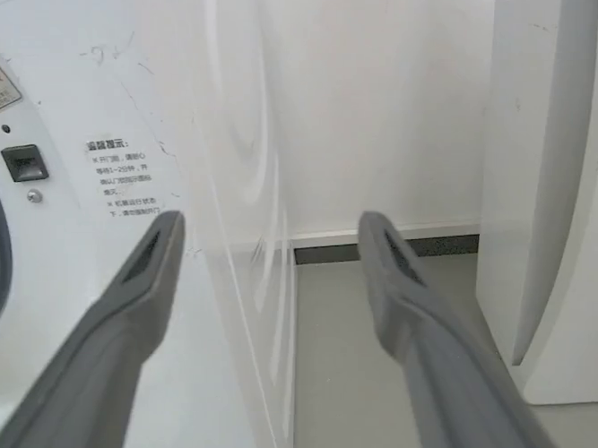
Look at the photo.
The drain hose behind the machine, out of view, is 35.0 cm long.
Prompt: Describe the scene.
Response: A white machine with printed Chinese text stands on the left, with clear plastic film beside it. Behind is a white wall with a dark baseboard above a grey floor, and a white panel-like object stands on the right. Two grey gripper fingers reach in from the bottom.

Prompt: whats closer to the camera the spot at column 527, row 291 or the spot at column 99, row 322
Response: The spot at column 99, row 322

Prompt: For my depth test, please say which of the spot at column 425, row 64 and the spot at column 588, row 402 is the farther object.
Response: The spot at column 425, row 64

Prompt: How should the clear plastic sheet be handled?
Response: Pinch it gently and move it slowly so the thin film doesn't tear or snag.

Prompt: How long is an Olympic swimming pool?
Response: 50 metres

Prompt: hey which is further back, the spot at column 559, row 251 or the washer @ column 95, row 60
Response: The spot at column 559, row 251

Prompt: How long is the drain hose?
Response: 35.0 cm

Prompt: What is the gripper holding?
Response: Nothing, it's empty.

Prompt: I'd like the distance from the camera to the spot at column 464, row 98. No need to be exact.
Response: 71 cm

